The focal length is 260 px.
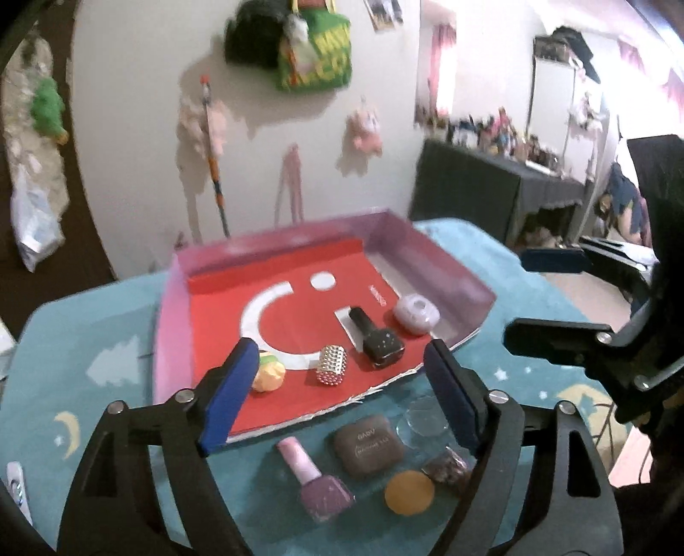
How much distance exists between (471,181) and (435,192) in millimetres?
282

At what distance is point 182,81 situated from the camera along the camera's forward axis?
73.2cm

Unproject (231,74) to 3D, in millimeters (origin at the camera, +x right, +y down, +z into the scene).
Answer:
(-456, -835, 808)

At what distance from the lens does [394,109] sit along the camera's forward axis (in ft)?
3.936

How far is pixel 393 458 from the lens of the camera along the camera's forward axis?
0.164m

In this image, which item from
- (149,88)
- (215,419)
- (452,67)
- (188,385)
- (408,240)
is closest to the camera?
(215,419)

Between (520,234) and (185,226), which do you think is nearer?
(185,226)

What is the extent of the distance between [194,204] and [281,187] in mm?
438

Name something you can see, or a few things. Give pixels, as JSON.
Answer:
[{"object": "teal cloth", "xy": [107, 316]}]

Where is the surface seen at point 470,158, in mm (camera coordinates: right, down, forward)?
(646, -566, 1098)

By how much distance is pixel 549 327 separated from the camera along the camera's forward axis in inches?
3.44

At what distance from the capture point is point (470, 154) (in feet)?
3.613

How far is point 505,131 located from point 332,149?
1.237 m

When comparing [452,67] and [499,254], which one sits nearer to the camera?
[499,254]

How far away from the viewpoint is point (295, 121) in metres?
1.058

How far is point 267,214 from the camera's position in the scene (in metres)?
1.276

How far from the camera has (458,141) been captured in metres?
1.328

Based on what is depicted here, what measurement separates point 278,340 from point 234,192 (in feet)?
3.495
